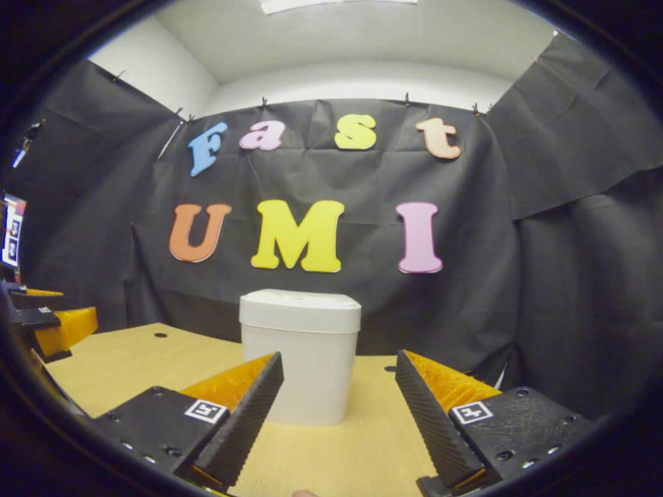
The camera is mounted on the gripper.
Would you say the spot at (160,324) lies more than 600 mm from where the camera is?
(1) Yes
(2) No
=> 1
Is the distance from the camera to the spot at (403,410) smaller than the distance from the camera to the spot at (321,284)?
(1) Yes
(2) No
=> 1
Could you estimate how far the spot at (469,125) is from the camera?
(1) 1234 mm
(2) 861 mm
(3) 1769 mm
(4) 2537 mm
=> 2
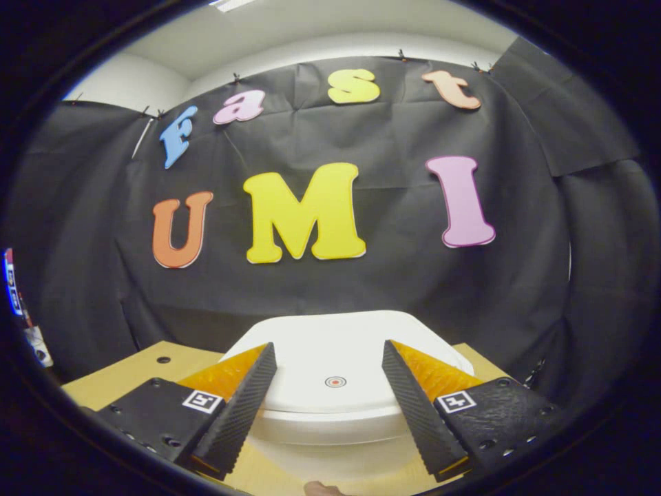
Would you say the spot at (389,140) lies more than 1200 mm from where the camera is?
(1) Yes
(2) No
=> 2
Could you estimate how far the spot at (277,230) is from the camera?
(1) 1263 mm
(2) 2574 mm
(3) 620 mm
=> 3
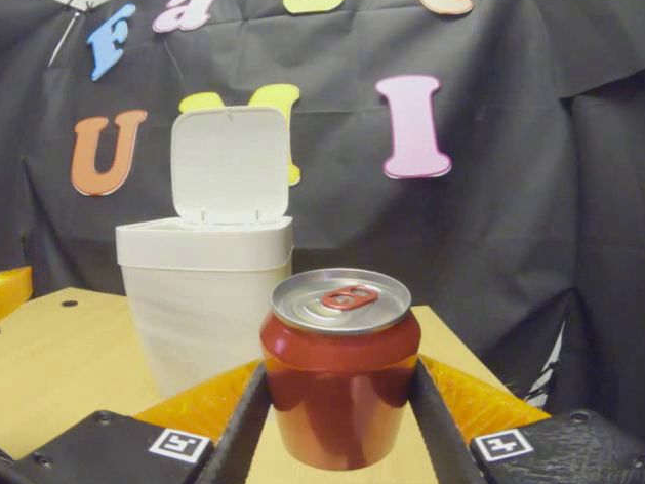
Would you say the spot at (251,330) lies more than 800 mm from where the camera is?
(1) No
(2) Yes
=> 1
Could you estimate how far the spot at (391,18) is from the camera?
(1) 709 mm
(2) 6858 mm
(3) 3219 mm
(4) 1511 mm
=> 1
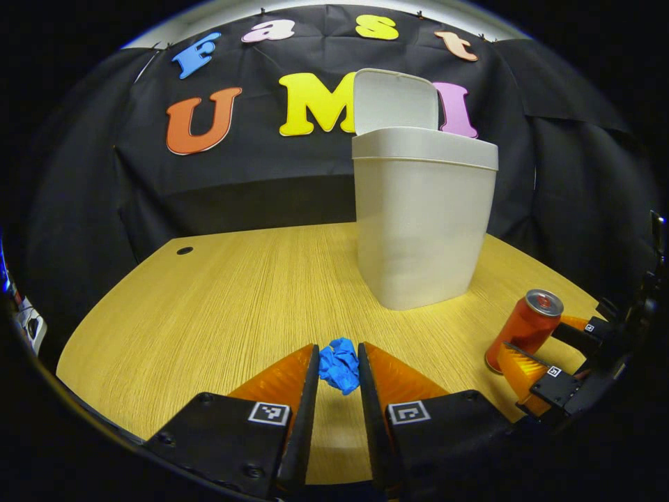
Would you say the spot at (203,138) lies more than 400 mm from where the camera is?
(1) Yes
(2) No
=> 1
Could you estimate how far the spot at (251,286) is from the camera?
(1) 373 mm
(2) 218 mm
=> 1
